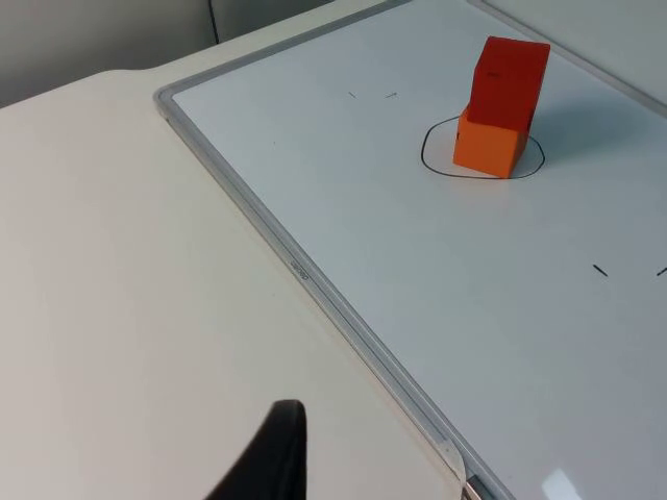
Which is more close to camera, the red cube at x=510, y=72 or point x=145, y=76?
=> Looks like the red cube at x=510, y=72.
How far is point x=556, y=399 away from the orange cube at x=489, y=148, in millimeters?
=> Looks like 218 mm.
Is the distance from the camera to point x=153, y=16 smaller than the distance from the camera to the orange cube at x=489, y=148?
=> No.
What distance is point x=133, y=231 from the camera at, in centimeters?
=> About 54.1 cm.
